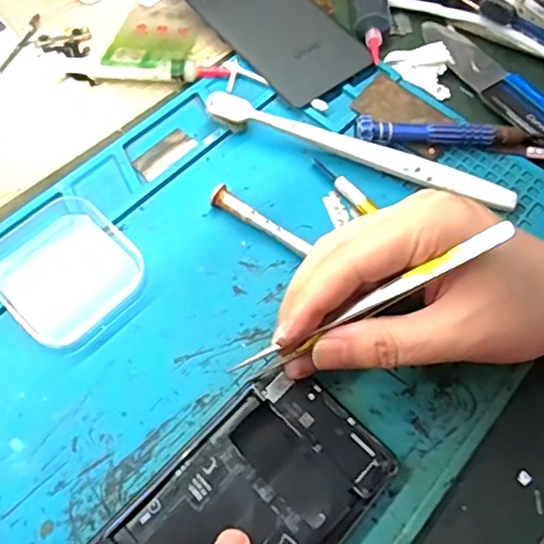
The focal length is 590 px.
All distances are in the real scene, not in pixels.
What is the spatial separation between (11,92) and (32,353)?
17.3 cm

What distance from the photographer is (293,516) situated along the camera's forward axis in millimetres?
253

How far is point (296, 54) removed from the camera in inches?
14.46

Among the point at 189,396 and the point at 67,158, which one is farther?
the point at 67,158

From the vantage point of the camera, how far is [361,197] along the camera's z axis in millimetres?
326

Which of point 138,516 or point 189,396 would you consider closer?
point 138,516

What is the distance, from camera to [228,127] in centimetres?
34.1

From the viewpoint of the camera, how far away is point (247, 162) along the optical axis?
33.9 cm

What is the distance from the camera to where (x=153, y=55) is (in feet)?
1.166

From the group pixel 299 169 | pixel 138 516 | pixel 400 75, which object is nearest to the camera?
pixel 138 516

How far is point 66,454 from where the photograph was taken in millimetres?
266

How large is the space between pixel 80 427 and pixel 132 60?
21.5 cm

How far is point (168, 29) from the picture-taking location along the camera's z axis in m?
0.379

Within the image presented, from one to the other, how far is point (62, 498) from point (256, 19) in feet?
0.983

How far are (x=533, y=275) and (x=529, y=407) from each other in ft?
0.275

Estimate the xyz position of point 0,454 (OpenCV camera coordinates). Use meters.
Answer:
(-0.119, 0.079, 0.264)

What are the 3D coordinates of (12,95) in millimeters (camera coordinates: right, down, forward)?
(-161, -111, 355)

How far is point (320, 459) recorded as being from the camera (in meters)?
0.265

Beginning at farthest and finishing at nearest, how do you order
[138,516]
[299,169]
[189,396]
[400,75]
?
[400,75]
[299,169]
[189,396]
[138,516]

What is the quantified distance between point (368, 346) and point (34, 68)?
27.7cm

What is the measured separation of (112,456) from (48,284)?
91 millimetres

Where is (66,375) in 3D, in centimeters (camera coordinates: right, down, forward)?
(-9.7, 4.8, 28.1)

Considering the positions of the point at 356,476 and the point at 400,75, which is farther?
the point at 400,75
